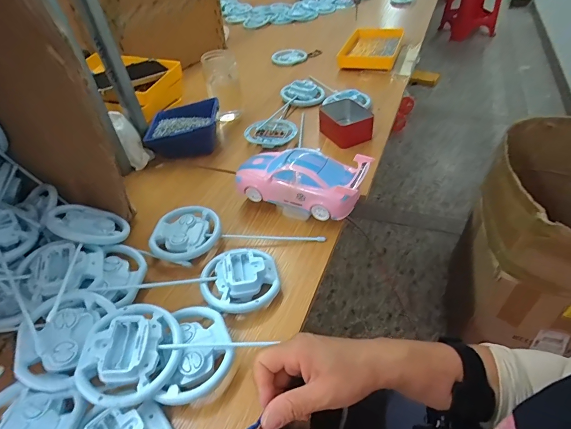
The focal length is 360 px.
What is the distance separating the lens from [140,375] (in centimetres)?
34.6

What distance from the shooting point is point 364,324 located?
1.219 metres

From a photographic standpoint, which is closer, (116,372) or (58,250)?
(116,372)

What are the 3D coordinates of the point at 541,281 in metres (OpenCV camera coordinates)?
(0.575, 0.150, 0.796)

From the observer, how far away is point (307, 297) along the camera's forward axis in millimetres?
461

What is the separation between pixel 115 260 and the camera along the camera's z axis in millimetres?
477

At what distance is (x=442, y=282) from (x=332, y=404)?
3.674ft

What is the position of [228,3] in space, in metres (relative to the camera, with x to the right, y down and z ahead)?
(-0.208, -0.764, 1.290)

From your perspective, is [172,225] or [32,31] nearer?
[32,31]

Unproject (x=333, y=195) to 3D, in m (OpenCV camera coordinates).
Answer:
(0.064, -0.026, 0.478)

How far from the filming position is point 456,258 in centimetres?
130.9

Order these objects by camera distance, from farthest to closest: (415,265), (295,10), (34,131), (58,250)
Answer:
(415,265) > (295,10) > (34,131) > (58,250)

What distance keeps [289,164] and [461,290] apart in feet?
3.339

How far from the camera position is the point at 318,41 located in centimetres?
117.9

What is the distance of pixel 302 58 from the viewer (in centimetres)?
92.8

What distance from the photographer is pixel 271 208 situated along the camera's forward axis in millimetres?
565

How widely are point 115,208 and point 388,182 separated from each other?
1.278 metres

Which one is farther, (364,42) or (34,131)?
(364,42)

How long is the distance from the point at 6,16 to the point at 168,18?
67.0cm

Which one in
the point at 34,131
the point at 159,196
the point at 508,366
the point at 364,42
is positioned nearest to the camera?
the point at 508,366

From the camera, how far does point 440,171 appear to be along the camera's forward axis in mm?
1584

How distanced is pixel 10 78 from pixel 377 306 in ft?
3.844

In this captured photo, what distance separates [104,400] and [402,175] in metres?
1.505
